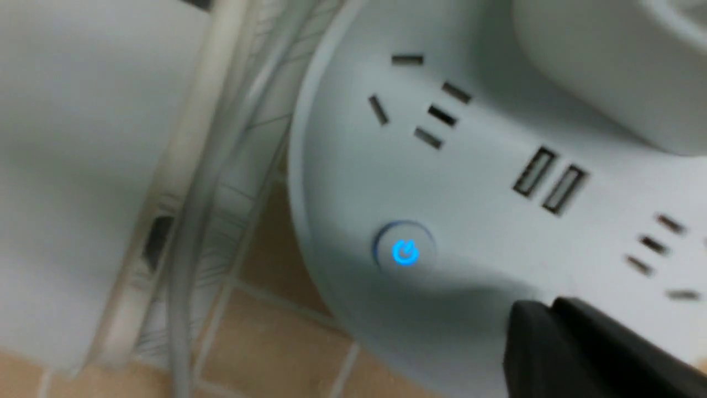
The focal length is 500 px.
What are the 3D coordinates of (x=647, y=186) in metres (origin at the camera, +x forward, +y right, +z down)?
(0.137, 0.080, -0.005)

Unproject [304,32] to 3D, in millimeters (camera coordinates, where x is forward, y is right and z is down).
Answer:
(145, -14, -50)

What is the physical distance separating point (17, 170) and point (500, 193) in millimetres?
133

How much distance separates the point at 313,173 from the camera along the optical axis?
0.459 feet

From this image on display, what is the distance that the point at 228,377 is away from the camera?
168mm

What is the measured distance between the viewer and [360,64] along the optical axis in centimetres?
13.4

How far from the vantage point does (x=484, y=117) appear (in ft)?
0.446

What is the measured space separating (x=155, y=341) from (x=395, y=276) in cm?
8.3

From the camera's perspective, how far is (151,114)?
0.446ft

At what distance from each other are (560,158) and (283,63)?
0.271 feet

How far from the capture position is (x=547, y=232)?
0.462ft

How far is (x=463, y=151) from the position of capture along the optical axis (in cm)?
13.8

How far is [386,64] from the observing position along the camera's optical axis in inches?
5.30

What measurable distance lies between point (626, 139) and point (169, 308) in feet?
0.465

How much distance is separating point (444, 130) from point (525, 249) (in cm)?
4.1

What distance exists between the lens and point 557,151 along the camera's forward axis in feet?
0.449

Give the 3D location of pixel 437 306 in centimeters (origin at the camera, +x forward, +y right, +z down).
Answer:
(14.6, 2.4, 3.0)
